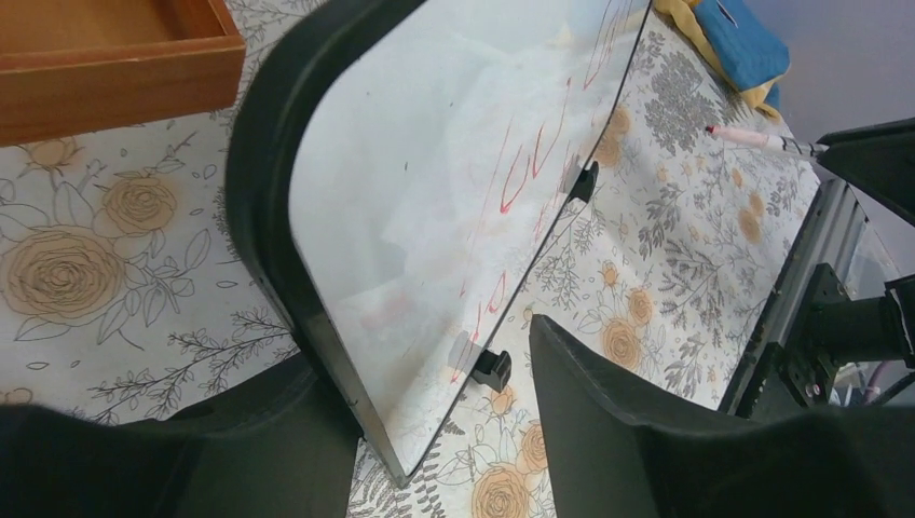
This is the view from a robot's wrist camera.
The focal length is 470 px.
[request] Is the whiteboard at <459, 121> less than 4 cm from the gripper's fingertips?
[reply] Nope.
